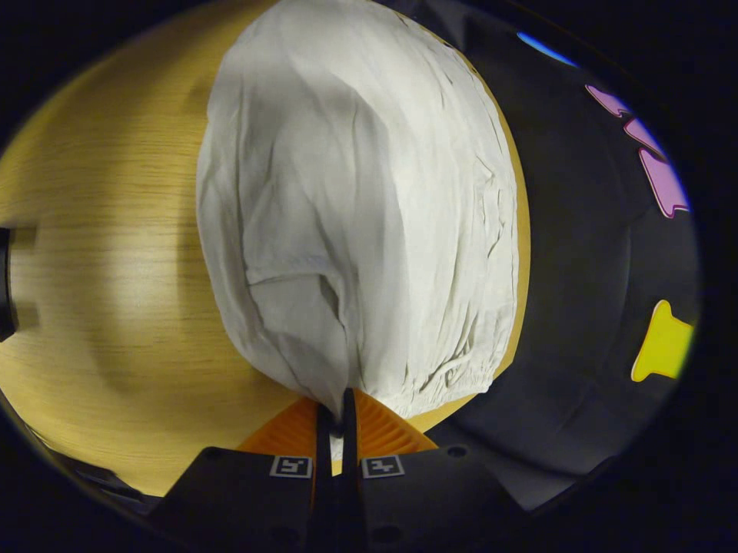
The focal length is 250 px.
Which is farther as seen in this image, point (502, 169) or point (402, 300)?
point (502, 169)

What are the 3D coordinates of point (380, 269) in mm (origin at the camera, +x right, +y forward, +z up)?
(6, 129, 4)

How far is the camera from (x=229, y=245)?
0.080 metres

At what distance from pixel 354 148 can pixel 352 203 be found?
0.035 metres

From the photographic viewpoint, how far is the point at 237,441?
0.092m

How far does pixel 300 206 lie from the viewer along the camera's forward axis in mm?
95

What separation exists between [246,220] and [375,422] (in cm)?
11.1

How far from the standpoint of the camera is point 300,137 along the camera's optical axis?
0.090 metres

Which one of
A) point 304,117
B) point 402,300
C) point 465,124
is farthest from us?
point 465,124

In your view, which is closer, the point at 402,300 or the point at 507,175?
the point at 402,300

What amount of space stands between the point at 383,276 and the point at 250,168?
3.49 inches

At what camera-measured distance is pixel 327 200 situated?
10.3cm

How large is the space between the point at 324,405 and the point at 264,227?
0.322ft

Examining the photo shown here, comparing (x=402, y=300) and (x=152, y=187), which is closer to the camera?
(x=152, y=187)

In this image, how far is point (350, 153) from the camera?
109 millimetres

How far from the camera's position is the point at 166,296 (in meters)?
0.070

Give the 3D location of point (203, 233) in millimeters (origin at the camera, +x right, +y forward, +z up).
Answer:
(-60, 74, 19)

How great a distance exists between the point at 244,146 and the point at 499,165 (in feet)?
1.131

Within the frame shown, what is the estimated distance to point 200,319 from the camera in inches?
3.18

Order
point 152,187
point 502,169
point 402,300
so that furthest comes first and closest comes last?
point 502,169, point 402,300, point 152,187

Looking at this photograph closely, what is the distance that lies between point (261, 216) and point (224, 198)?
17mm

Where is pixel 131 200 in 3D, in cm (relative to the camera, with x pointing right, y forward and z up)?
(-8.5, 5.5, 3.4)

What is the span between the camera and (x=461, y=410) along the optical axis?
1.591 feet
